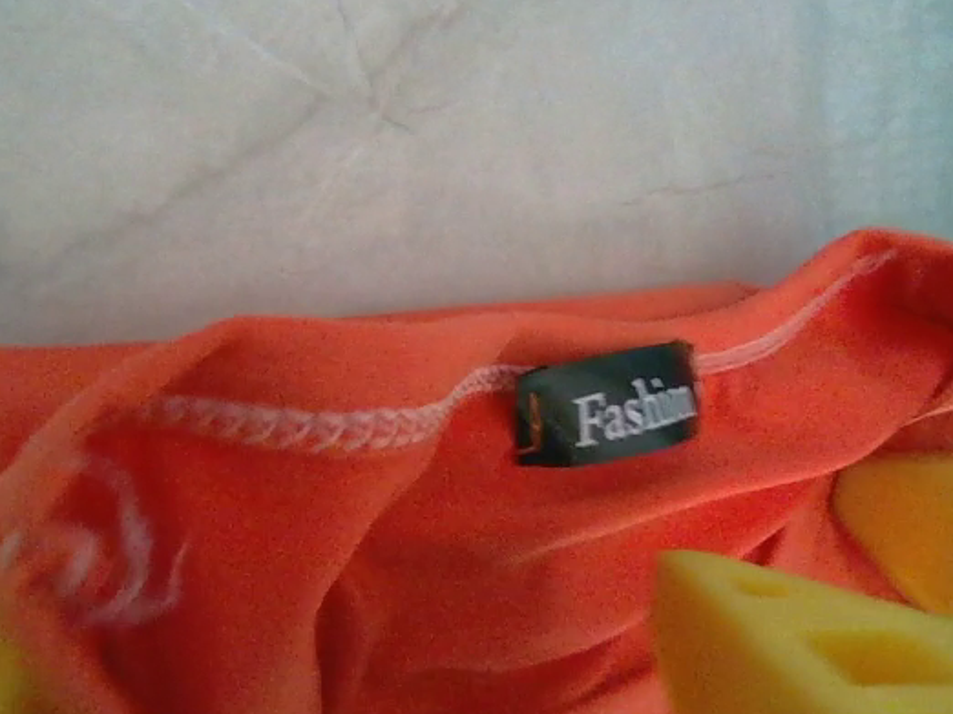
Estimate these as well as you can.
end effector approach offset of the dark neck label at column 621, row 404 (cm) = 2.8
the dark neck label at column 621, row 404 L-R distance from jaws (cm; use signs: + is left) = -3.5
